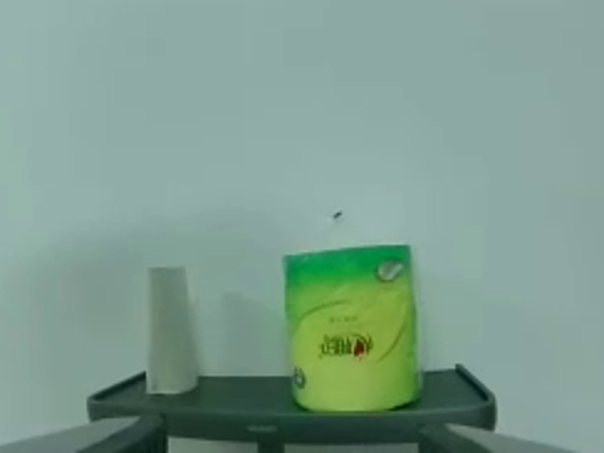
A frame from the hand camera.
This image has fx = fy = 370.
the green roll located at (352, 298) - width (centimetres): 8.0
